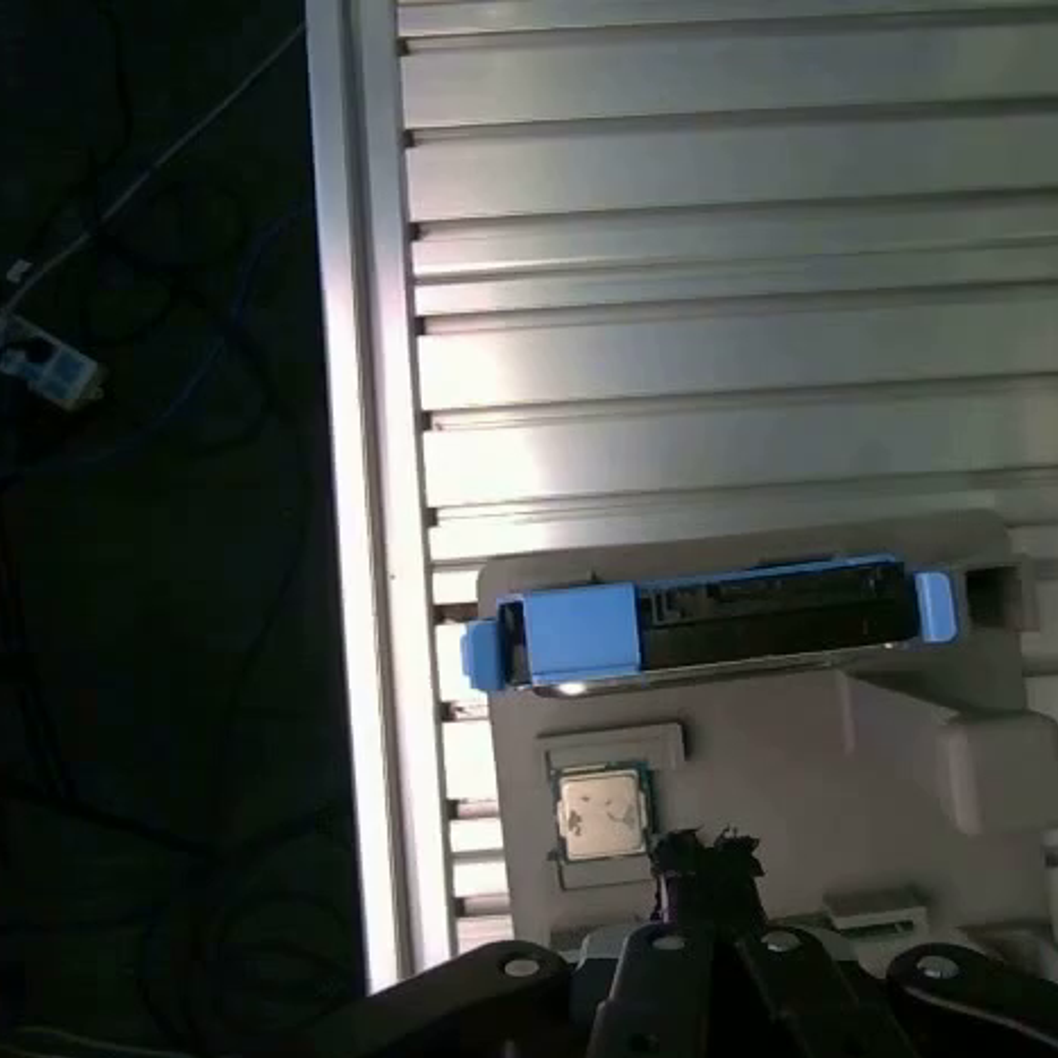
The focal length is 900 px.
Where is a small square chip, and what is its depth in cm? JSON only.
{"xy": [603, 805], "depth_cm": 34.4}
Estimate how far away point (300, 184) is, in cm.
117.7
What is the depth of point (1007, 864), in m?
0.363
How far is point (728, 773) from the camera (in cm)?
35.8
